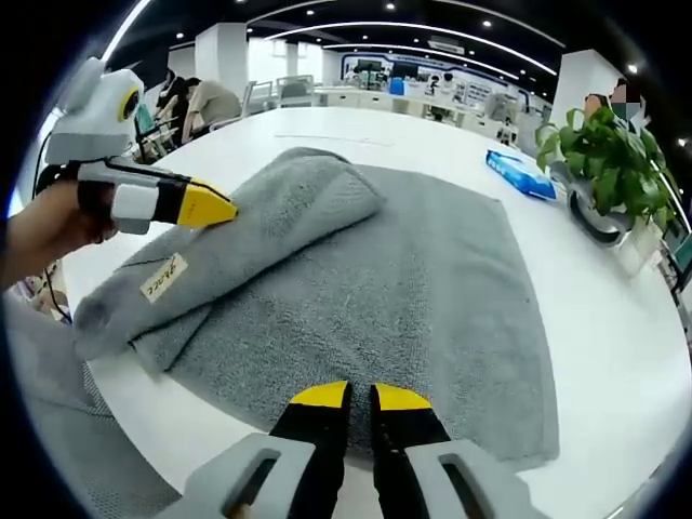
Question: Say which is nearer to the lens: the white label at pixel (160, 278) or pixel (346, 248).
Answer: the white label at pixel (160, 278)

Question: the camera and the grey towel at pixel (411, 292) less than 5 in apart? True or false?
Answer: false

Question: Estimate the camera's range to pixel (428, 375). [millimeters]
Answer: 121 mm

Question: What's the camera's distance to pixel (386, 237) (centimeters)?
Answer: 20.0 cm

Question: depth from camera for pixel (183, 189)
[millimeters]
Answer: 107 mm

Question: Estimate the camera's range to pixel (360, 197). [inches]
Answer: 7.7 in

